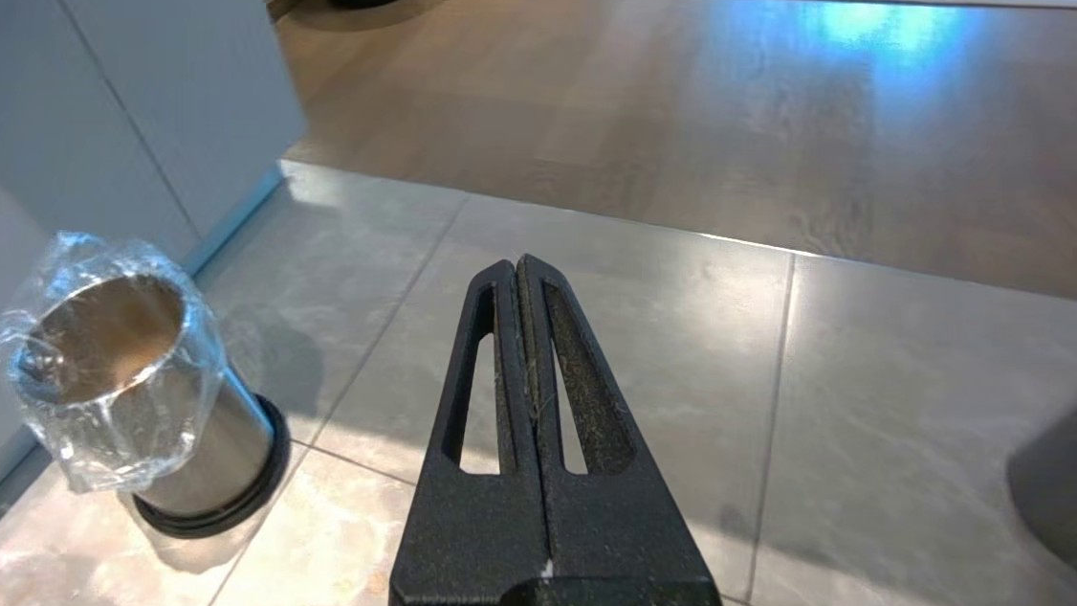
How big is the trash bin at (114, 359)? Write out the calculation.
Real size ≈ 39.6 cm
Edges: (47, 260), (228, 527)
Size in pixels = √((228 − 47)² + (527 − 260)²) = 323 px
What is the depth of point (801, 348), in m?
0.874
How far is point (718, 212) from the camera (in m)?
1.085
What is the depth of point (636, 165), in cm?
119.4
